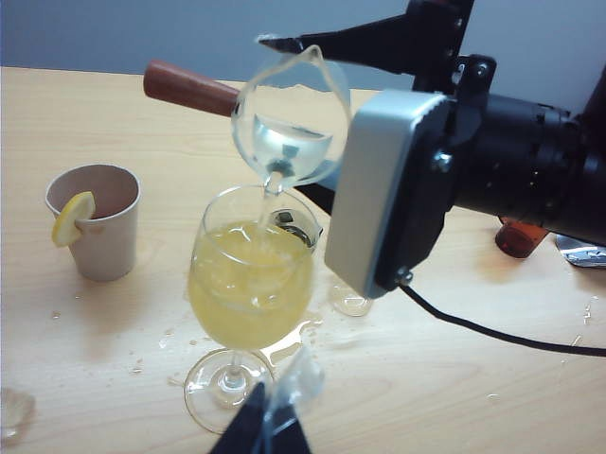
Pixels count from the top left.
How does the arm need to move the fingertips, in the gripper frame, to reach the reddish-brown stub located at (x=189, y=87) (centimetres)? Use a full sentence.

In gripper coordinates, the offset from the fingertips to the reddish-brown stub located at (x=189, y=87) is 5.3 centimeters left, 3.6 centimeters up and 15.8 centimeters forward.

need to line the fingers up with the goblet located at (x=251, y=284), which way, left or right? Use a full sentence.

Relative to the gripper, the goblet located at (x=251, y=284) is on the left.

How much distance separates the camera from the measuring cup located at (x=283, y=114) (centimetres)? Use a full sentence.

The camera sees the measuring cup located at (x=283, y=114) at a depth of 21.2 centimeters.

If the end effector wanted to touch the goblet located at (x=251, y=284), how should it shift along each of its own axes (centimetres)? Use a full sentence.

The hand-frame displacement from the fingertips to the goblet located at (x=251, y=284) is 2.6 centimeters left, 6.5 centimeters down and 13.0 centimeters forward.

